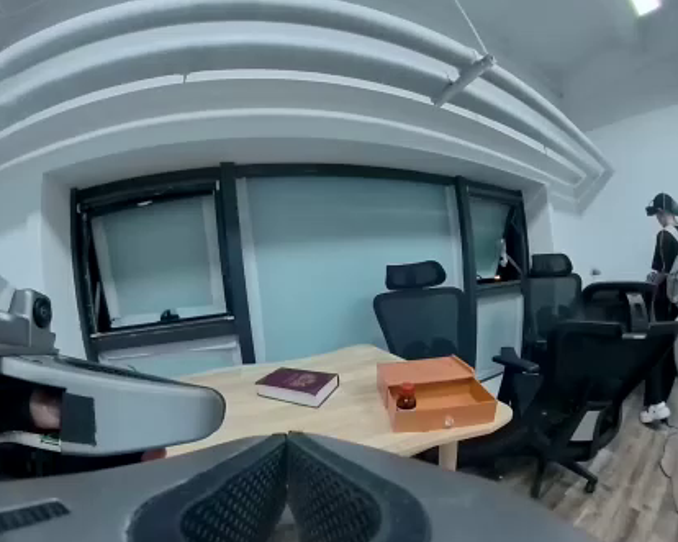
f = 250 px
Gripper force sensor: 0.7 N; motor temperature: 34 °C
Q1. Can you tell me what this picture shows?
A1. A wide-angle view from a gripper shows a light wooden table with a dark red book and an open orange box holding a small bottle, with black office chairs, frosted windows and a person in the background.

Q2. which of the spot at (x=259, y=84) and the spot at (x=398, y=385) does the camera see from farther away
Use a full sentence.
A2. In terms of distance to the camera, between the spot at (x=259, y=84) and the spot at (x=398, y=385) the larger belongs to the spot at (x=259, y=84).

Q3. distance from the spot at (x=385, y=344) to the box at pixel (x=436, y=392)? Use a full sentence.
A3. Taking depth into account, the spot at (x=385, y=344) and the box at pixel (x=436, y=392) are 3.5 feet apart.

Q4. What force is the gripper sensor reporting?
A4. The gripper force sensor reads 0.7 N.

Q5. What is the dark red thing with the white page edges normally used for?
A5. Reading.

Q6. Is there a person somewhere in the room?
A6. Yes, someone is standing at the far right.

